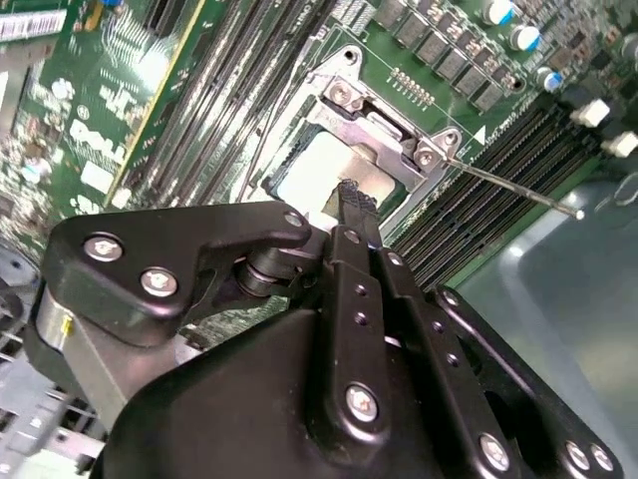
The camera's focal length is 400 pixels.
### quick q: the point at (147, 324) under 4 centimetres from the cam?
No.

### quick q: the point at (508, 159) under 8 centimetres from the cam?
No.

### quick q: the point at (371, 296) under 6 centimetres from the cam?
No.

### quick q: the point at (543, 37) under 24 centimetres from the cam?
Yes.

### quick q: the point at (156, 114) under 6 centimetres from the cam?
No.

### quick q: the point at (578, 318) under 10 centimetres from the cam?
No.

